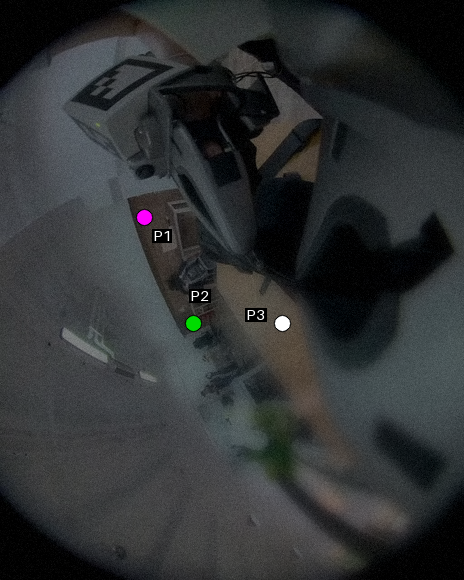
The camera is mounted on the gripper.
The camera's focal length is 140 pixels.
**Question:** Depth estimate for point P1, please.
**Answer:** Maybe 2.18 metres.

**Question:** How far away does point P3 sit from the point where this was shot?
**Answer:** Point P3 sits about 0.41 metres away.

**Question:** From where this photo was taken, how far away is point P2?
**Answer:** 5.12 metres or so.

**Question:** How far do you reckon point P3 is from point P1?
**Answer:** About 2.94 metres apart.

